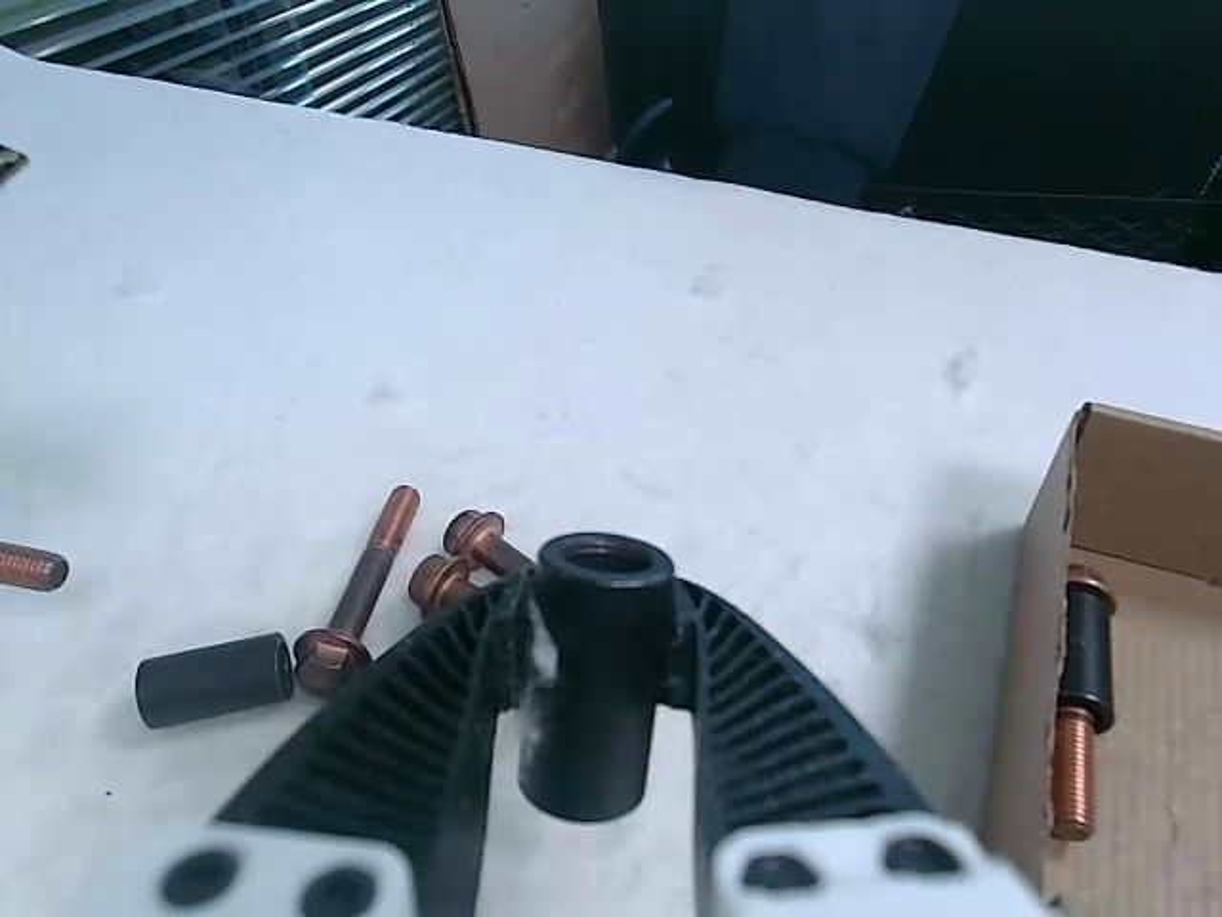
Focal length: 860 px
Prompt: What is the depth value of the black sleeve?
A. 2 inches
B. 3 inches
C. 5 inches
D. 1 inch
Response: C

